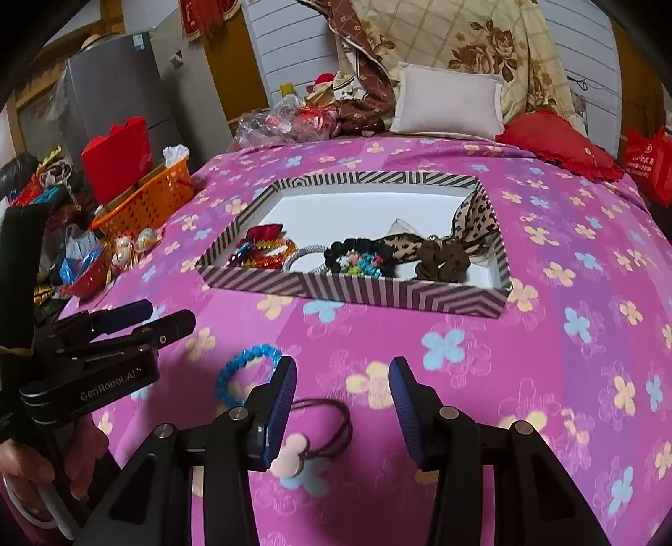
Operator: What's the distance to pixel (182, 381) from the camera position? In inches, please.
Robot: Looks like 8.3 inches.
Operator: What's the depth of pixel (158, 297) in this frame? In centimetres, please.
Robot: Estimated at 31.5 centimetres.
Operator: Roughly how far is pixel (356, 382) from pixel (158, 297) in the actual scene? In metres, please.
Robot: The distance is about 0.312 metres.
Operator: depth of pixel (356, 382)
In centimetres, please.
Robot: 18.5 centimetres.
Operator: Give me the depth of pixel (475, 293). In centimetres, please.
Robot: It's 17.9 centimetres away.
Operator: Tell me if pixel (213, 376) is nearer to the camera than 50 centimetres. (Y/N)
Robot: Y.
